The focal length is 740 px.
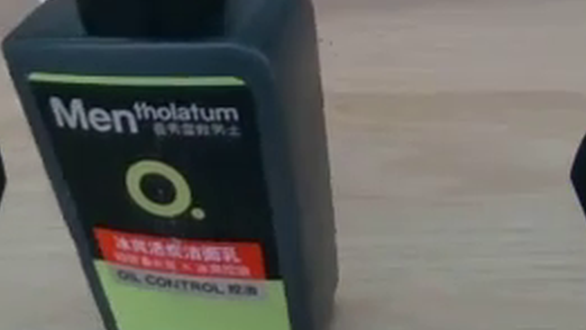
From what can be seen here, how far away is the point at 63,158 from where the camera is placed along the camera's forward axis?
16.3 cm

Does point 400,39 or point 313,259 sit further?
point 400,39

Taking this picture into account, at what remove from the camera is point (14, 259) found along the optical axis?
0.817 feet

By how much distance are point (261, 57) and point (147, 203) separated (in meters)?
0.047

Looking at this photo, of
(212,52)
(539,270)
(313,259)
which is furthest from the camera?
(539,270)

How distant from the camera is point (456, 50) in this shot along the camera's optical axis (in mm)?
331

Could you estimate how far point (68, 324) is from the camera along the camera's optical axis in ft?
0.727

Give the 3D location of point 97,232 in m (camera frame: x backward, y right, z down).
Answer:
(-0.175, -0.048, 0.017)

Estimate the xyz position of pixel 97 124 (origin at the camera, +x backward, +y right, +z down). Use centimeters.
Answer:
(-15.5, -4.2, -0.8)

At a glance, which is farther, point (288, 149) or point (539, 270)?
point (539, 270)

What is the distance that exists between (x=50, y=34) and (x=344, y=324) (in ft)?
0.377

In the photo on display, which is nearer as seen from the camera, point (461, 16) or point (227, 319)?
point (227, 319)

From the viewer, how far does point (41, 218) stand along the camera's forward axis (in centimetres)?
26.5

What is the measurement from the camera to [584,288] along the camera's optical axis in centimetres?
21.3

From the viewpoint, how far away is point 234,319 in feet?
0.600

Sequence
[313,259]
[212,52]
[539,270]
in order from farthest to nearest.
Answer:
[539,270] > [313,259] > [212,52]

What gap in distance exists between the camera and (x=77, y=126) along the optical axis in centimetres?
15.7

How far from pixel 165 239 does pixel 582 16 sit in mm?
250

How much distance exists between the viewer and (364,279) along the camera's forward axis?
22.4 cm

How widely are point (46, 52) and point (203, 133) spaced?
0.036 meters

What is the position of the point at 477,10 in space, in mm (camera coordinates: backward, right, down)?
(-360, 86, -73)

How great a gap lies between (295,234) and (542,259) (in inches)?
3.69

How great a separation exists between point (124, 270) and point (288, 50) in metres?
0.071
